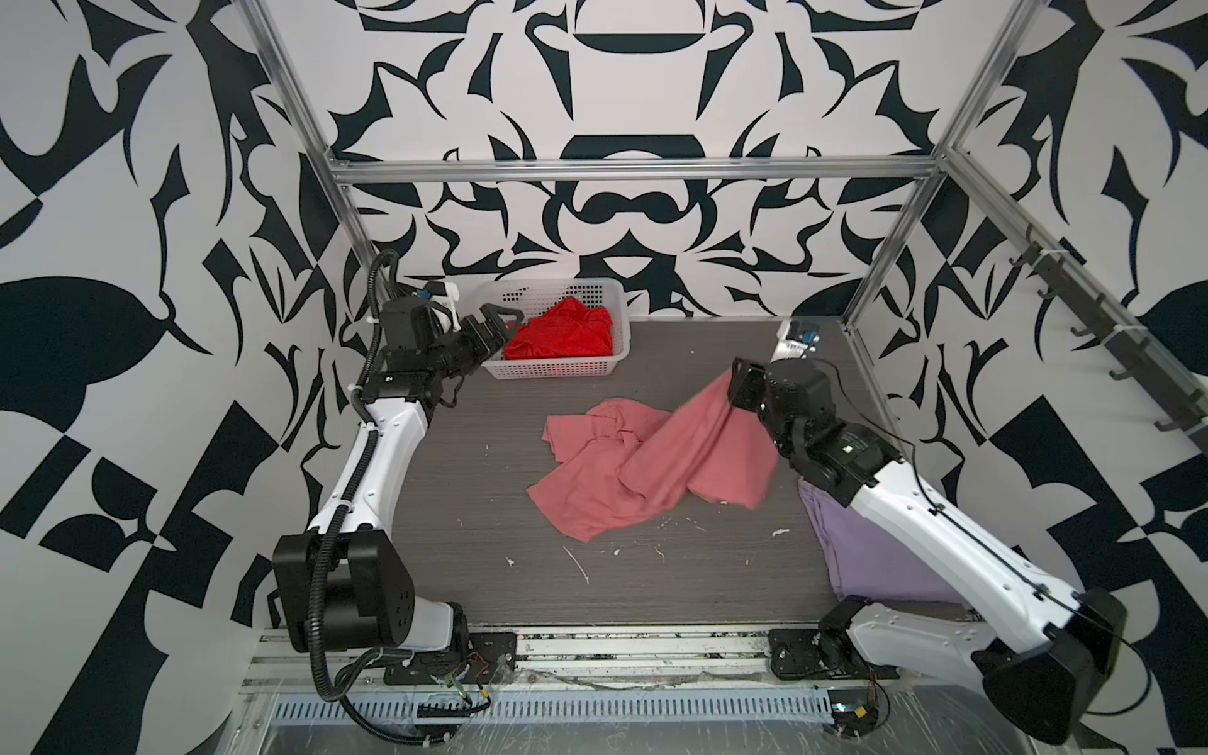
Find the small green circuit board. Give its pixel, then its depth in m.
(853, 709), 0.716 m
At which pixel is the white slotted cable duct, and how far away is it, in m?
(725, 703), 0.715 m
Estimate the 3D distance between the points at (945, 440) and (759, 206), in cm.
60.9
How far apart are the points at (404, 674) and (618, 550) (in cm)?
38.3
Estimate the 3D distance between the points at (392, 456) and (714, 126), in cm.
80.5
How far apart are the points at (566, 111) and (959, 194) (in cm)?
73.5
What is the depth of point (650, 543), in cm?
87.4
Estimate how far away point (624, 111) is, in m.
0.89
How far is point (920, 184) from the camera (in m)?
0.97
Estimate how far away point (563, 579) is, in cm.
83.7
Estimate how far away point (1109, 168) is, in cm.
64.2
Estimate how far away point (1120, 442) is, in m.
0.68
